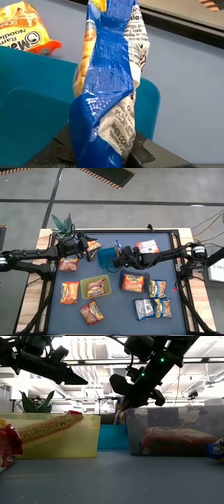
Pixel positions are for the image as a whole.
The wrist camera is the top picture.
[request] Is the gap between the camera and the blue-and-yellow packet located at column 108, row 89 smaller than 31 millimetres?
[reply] no
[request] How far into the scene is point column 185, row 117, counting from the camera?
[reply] approx. 246 millimetres
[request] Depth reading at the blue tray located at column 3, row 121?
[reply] approx. 226 millimetres
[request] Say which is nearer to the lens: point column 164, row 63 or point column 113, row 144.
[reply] point column 113, row 144
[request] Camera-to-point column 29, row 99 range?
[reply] approx. 245 millimetres
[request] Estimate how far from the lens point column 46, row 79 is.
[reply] approx. 230 millimetres
